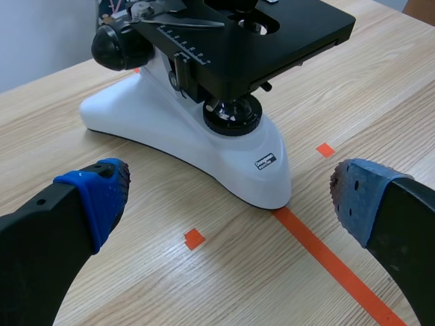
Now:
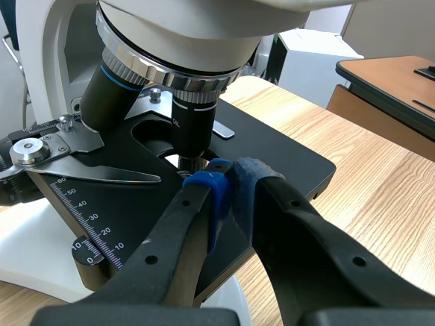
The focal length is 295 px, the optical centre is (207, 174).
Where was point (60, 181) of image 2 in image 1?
[162, 27]
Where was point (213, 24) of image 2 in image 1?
out of view
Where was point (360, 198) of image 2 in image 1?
[408, 91]
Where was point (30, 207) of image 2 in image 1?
[127, 81]
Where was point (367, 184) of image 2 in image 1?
[419, 79]
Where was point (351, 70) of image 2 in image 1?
out of view
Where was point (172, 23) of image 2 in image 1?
out of view
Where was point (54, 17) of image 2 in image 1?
out of view
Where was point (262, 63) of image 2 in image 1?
out of view
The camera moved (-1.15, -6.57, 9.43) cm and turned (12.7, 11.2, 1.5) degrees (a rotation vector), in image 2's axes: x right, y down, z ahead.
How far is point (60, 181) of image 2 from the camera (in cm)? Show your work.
Same point in image 1: (162, 27)
Lens distortion: small
Without the rotation = (162, 27) rotated by (-12.7, -11.2, -1.5) degrees = (104, 99)
Parallax in y = 99 - 181 = -82 px
Pixels from centre = 99 - 174 = -75 px
Depth = (focal length · move down - pixels from centre · move ahead) / parallax = (295 · (-6.57) - (-75) · 9.43) / (-82) = (-1938.15 - (-707.25)) / (-82) = -1230.9 / (-82) = 15.0 cm
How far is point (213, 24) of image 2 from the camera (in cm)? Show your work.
Same point in image 1: out of view, so can't triangulate
Depth ≈ 8.8 cm
